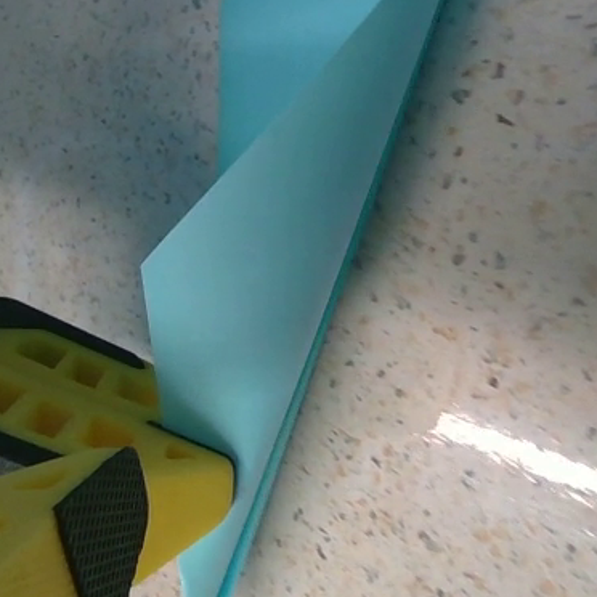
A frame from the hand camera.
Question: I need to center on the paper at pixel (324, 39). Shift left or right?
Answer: left

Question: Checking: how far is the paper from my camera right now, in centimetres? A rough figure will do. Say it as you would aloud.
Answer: sixteen centimetres

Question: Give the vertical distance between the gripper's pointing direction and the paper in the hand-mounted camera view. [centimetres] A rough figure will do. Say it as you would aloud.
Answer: up: five centimetres

